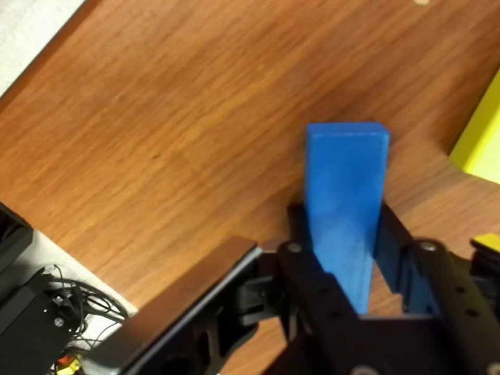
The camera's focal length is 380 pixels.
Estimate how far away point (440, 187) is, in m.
0.174
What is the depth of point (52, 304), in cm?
117.4
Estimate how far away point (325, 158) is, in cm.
14.6
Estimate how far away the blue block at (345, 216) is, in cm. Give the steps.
Real span ≈ 3.0 cm
Edges: (307, 215), (379, 218)
Span in pixels = √((379 − 307)² + (218 − 215)²) = 72 px
Depth = focal length × real span ÷ span in pixels = 380 × 3.0 ÷ 72 = 15.8 cm
